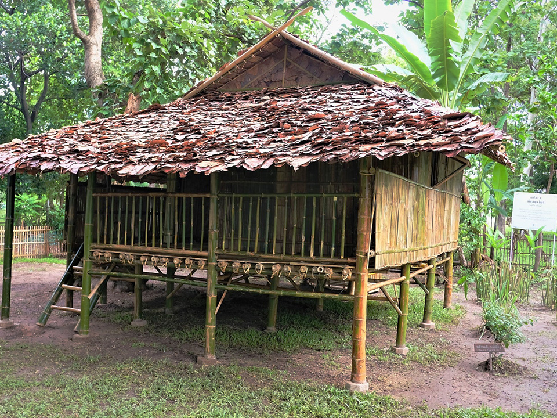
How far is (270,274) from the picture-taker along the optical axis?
614 cm

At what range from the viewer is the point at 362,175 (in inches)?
219

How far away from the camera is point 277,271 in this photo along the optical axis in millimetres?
6014

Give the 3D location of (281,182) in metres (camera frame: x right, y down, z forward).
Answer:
(0.04, -0.38, 7.18)

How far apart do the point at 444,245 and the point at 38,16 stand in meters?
18.1

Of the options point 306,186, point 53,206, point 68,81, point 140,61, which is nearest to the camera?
point 306,186

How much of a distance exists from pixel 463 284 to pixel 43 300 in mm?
11113

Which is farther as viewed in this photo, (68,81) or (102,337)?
(68,81)

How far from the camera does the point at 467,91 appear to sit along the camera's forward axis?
38.5 ft

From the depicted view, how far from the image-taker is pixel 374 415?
17.2ft

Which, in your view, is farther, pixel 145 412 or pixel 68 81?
pixel 68 81

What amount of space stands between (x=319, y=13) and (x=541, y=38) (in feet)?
25.3

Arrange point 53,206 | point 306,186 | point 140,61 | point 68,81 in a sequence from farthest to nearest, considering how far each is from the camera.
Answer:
1. point 53,206
2. point 68,81
3. point 140,61
4. point 306,186

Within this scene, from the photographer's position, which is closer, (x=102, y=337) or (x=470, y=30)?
(x=102, y=337)

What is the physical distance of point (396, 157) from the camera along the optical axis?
271 inches

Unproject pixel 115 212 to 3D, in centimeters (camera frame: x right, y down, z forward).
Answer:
(-282, 6, 848)

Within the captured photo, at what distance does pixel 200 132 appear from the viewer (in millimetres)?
6779

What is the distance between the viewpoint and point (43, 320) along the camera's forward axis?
8.59 metres

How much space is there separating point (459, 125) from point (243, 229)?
11.1 ft

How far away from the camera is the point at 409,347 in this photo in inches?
315

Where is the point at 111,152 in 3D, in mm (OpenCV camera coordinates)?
(-2198, -742, 6435)

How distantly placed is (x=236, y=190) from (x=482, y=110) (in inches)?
413

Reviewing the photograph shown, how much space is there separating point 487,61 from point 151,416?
1245cm
